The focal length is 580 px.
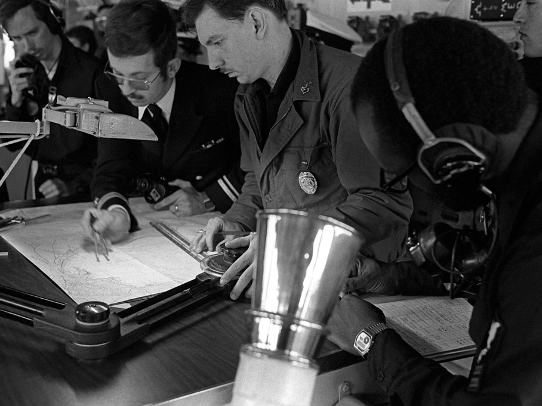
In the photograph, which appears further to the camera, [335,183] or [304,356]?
[335,183]

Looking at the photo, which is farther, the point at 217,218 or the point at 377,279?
the point at 217,218

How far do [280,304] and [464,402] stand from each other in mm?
417

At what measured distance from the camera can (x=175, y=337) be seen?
1302mm

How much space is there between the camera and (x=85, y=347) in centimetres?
117

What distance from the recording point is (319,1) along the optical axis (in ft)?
12.1

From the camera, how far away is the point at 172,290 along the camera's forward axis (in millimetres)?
1452

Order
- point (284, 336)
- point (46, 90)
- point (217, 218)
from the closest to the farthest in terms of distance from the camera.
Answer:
1. point (284, 336)
2. point (217, 218)
3. point (46, 90)

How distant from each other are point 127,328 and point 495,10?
2.70 meters

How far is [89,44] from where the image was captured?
14.9ft

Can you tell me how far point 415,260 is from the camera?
48.4 inches

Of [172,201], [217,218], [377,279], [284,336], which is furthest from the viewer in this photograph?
[172,201]

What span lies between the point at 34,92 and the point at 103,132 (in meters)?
1.75

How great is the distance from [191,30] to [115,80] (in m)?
0.47

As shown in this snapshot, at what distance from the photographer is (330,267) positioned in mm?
778

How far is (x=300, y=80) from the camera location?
176 cm

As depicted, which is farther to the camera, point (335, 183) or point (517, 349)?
point (335, 183)

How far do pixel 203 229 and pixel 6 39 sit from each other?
16.1 ft

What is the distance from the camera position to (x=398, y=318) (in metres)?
1.43

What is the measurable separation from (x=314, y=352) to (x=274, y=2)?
4.19ft

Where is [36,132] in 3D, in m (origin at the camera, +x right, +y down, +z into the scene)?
(-0.60, -0.18, 1.49)

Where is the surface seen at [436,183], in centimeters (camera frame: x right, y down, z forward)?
(25, -3, 90)

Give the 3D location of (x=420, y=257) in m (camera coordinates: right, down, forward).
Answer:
(0.31, 0.11, 1.21)
